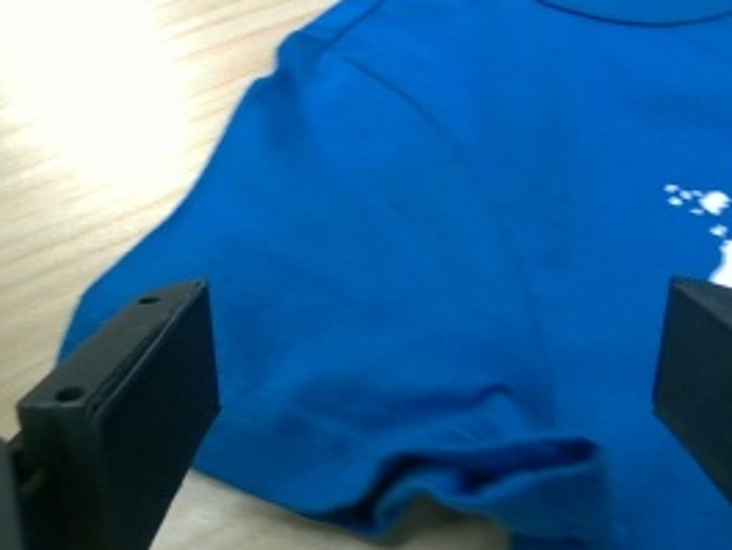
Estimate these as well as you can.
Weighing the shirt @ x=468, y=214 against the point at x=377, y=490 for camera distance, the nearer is the point at x=377, y=490.
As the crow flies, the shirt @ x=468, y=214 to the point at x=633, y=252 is 4.1 cm.
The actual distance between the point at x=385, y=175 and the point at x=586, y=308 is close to 6.1 cm.
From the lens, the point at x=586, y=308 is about 13.6 cm away.
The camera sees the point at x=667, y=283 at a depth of 13.7 cm.
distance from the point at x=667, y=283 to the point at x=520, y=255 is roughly 3.4 cm
